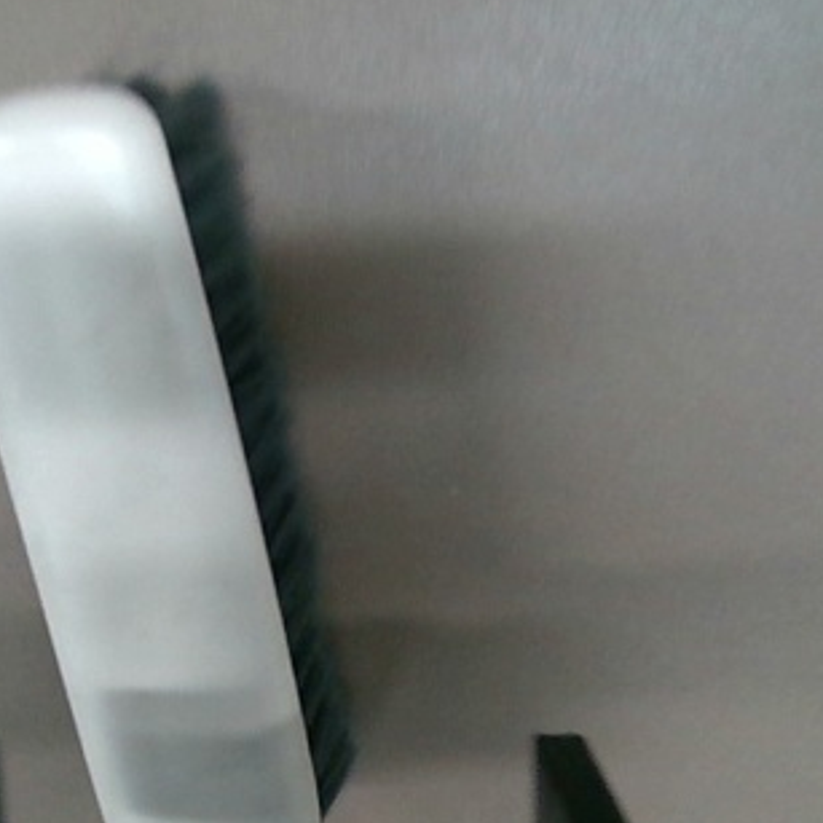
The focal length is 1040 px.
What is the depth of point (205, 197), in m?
0.196
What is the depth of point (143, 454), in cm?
16.7
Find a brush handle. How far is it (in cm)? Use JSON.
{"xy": [52, 191], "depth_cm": 15.6}
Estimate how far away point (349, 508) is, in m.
0.206
